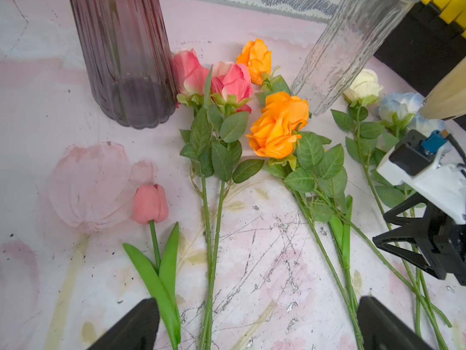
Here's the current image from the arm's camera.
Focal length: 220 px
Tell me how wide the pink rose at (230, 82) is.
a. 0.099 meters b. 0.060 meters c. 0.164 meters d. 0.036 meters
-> b
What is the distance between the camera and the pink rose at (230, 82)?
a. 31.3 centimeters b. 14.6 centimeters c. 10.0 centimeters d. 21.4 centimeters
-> a
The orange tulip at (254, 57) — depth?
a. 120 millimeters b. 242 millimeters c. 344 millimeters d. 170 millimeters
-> c
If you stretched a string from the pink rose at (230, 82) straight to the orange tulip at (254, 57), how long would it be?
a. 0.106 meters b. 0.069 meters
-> b
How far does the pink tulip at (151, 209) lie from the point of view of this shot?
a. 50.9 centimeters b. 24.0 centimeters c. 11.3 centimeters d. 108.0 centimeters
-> b
